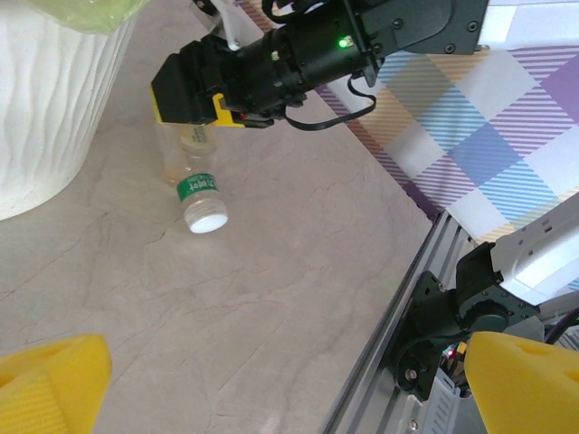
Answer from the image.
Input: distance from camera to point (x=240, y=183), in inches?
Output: 17.2in
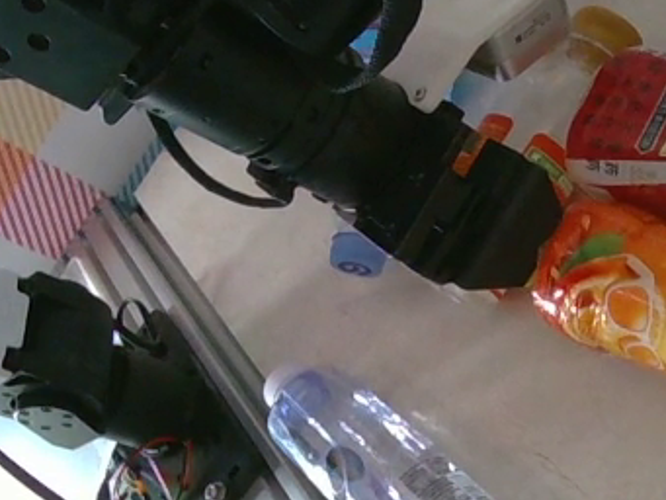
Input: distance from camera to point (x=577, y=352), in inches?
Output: 14.0in
